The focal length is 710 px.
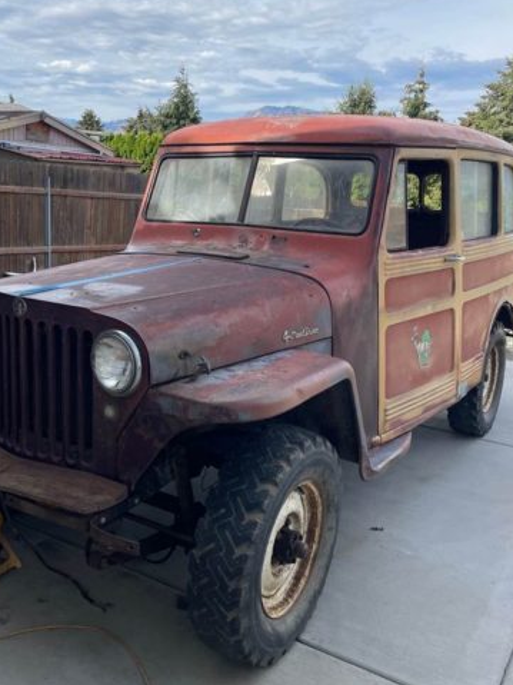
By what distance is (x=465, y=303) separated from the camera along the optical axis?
4.27 metres

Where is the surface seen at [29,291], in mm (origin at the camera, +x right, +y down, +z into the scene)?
(-886, -201, 2707)

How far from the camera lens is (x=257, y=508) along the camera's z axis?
241 cm

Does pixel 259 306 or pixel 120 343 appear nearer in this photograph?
pixel 120 343

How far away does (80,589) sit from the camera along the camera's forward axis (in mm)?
3017

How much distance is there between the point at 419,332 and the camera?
3764mm

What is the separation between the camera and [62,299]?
8.41ft

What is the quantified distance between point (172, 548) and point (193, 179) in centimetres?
206

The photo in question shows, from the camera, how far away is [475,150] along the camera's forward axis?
4.28 meters

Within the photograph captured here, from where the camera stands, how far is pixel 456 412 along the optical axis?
5.06 metres

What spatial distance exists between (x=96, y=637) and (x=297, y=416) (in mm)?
1179

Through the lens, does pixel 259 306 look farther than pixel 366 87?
No

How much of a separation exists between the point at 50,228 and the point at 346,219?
9.43 meters

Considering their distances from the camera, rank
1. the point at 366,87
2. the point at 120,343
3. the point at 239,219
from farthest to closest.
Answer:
the point at 366,87 → the point at 239,219 → the point at 120,343

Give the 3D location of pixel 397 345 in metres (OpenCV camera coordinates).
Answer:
(0.71, 0.01, 3.57)

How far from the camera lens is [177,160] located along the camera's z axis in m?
4.01

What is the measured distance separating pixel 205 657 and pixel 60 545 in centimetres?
104

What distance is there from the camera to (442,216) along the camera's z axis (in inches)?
160

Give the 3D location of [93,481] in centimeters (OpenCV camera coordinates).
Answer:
(-58, 49, 251)

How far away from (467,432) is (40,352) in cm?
348

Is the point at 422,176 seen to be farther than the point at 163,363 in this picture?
Yes

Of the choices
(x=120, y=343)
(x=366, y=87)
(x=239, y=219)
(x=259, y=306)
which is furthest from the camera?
(x=366, y=87)

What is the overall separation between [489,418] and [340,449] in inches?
99.9
